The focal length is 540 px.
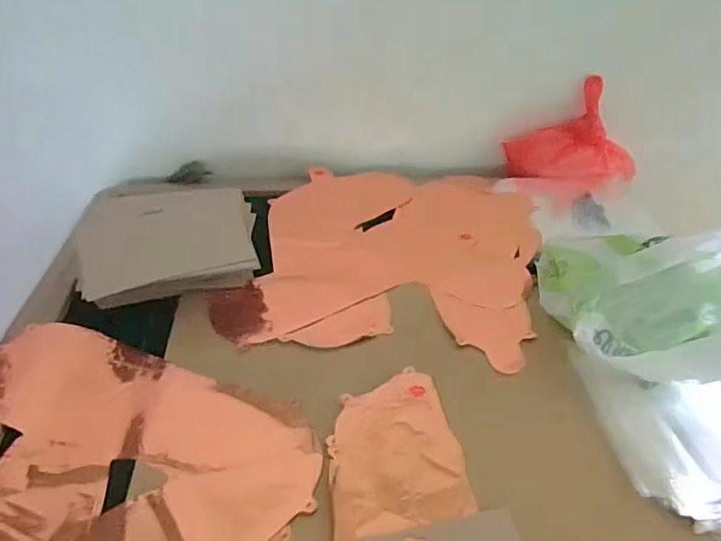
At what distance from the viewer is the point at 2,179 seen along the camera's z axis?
3.685ft

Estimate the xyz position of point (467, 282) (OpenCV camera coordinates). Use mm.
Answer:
(151, 17, 748)

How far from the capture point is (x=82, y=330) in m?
0.650

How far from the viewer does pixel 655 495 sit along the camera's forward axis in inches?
19.56

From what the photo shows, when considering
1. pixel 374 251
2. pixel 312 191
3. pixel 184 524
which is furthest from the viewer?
pixel 312 191

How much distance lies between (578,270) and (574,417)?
0.557 ft

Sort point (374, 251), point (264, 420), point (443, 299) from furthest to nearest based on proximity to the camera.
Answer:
point (374, 251) > point (443, 299) > point (264, 420)

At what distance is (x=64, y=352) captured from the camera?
620mm

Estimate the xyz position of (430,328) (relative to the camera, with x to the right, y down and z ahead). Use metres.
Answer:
(0.088, 0.071, 0.665)

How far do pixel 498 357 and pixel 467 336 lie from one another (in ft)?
0.154

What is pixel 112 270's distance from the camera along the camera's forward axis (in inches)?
26.10

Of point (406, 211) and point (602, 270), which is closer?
point (602, 270)

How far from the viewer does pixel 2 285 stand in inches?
46.30

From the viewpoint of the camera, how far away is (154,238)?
692mm

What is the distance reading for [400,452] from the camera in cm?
50.4

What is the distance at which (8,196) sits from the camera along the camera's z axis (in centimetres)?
113.8

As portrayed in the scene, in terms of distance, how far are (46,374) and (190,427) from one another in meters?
0.184

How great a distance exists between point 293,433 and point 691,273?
0.501 meters

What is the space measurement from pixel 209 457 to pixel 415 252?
0.427 meters

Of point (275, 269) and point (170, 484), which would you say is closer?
point (170, 484)

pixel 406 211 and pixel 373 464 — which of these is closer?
pixel 373 464

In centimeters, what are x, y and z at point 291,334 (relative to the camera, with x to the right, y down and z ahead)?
(-8.2, 7.6, 64.9)

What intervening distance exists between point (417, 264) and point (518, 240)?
16.1cm
